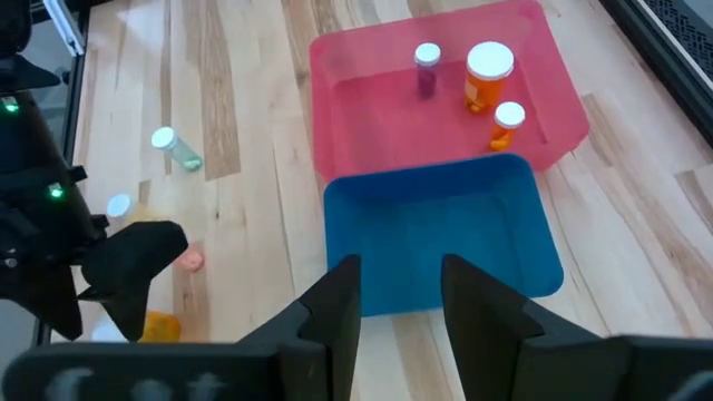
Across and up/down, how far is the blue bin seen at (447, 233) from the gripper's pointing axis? right 7.6 centimeters and down 10.0 centimeters
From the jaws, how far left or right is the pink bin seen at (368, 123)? left 0.4 centimeters
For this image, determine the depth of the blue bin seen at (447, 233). 37.1 centimeters
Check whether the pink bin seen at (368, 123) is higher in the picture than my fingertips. yes
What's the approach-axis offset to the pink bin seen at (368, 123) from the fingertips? 36.1 centimeters
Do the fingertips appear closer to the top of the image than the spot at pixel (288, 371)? yes
